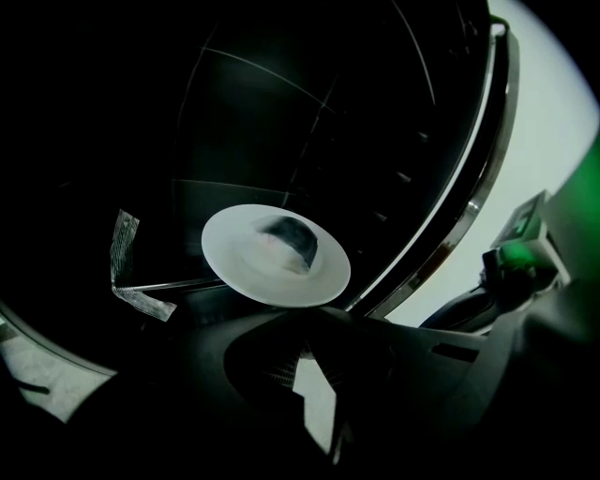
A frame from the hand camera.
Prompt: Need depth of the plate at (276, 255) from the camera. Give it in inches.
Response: 5.4 in

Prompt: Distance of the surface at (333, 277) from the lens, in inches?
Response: 5.2 in

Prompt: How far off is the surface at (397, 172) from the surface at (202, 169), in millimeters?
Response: 335 mm

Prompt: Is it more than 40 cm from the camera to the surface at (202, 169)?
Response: no

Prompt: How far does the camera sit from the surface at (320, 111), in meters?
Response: 0.260 m

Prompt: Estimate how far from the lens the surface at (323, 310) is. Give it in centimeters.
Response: 9.2 cm

